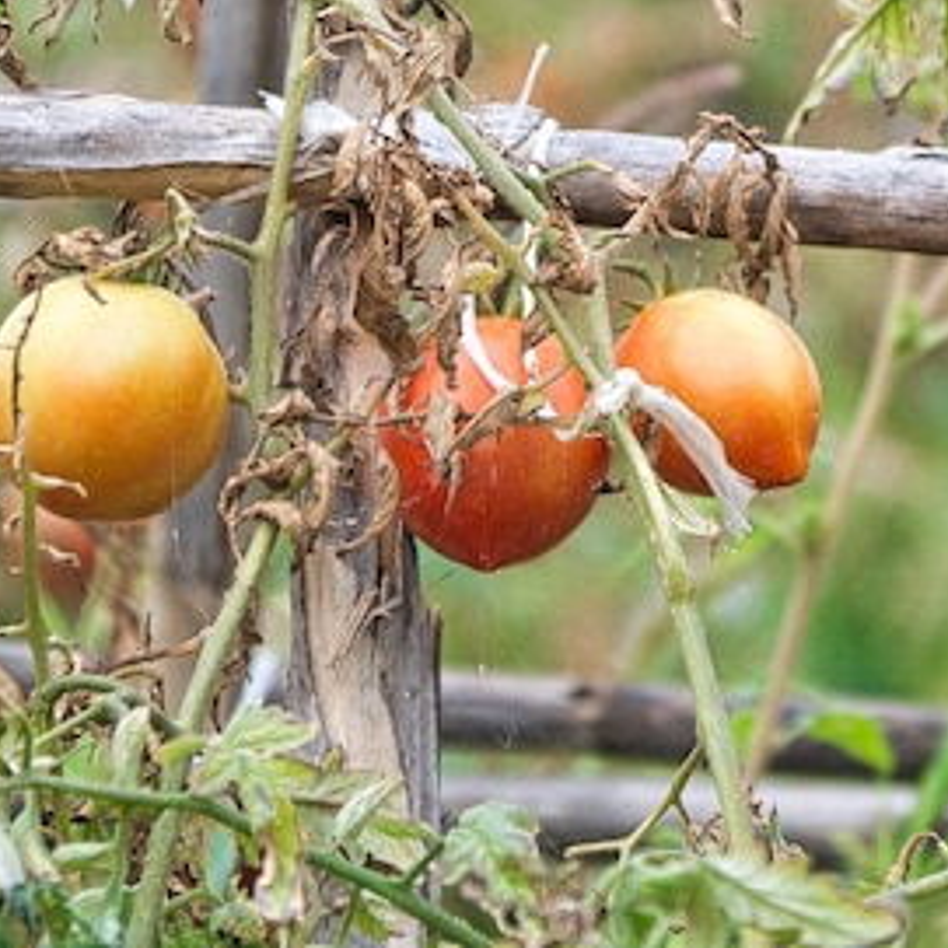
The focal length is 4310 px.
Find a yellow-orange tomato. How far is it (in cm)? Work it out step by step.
Position in the image: (106, 397)
Opposite edges: (8, 316), (204, 474)
Apparent size = √((204 − 8)² + (474 − 316)²) = 252 px
True size ≈ 5.8 cm
Depth = focal length × true size / apparent size = 4310 × 5.8 / 252 = 99.2 cm
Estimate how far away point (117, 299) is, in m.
0.99
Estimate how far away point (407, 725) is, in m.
1.03
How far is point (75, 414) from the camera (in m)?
0.99
